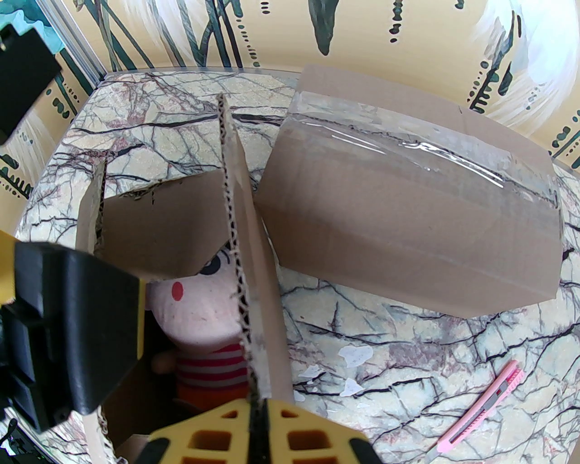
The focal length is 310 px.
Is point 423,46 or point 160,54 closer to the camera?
point 423,46

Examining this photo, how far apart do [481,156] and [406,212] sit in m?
0.076

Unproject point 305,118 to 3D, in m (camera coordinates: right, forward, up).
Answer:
(0.029, 0.187, 0.076)

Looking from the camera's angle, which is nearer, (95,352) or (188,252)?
(95,352)

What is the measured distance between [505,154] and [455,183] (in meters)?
0.061

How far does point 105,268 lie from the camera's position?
0.089 m

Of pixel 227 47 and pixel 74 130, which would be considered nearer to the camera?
pixel 227 47

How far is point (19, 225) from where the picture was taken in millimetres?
429

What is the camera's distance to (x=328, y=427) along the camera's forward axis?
6.7 centimetres

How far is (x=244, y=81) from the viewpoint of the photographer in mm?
449

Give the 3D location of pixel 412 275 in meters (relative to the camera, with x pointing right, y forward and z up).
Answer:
(0.106, 0.193, -0.028)

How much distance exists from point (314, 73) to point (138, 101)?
0.393m

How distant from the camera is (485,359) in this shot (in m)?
0.253

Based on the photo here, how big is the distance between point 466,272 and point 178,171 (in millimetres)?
361

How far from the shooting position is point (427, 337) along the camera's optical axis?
27.9cm

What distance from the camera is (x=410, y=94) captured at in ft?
0.615

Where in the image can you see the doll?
(195, 308)

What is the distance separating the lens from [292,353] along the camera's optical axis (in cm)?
29.7
